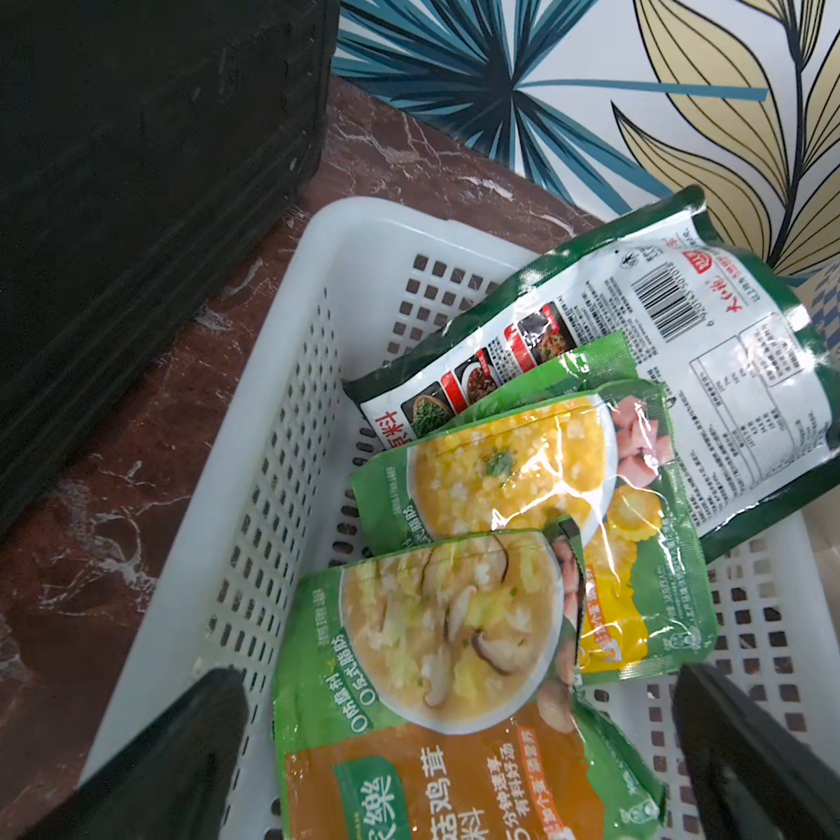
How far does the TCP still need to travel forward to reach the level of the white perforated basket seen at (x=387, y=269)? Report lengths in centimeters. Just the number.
19.1
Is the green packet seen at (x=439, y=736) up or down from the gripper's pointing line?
down
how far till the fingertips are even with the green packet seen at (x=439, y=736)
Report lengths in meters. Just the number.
0.053
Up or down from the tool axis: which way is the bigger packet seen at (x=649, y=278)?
up
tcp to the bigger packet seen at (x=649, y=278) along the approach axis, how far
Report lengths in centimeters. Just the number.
17.1
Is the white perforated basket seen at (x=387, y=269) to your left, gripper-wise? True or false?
true
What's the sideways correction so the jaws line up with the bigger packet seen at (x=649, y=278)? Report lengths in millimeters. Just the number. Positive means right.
+93
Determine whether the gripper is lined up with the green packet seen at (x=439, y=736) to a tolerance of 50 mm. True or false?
false
